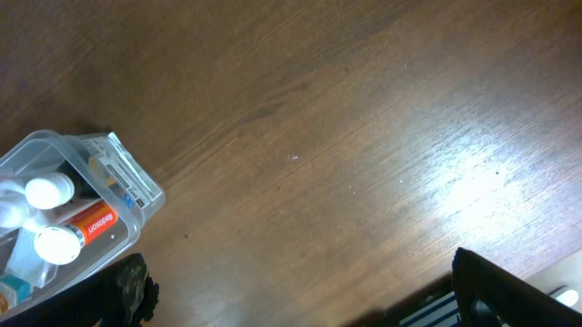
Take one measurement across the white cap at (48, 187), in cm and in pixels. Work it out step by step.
True size: about 3.0 cm
Opposite edges: (43, 174), (56, 206)
Size in the image = sqrt((56 - 43)^2 + (206 - 174)^2) = 35 px
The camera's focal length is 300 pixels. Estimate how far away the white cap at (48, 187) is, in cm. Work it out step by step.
Depth = focal length * true size / size in the image = 300 * 3.0 / 35 = 25.7 cm
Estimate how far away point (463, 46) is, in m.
0.327
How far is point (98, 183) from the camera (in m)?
0.269
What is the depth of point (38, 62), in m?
0.339
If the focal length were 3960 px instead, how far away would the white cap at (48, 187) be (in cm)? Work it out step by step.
Depth = focal length * true size / size in the image = 3960 * 3.0 / 35 = 339.4 cm
